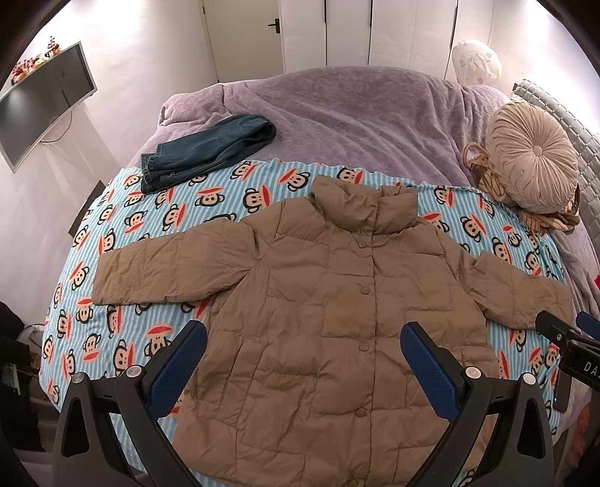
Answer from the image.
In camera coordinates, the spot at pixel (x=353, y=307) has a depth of 371 mm.
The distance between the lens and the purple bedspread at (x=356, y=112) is 731 mm.
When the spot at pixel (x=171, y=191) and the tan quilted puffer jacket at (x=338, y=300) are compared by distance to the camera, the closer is the tan quilted puffer jacket at (x=338, y=300).
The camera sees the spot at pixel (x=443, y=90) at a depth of 586 mm.
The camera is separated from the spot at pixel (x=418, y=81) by 597 mm.
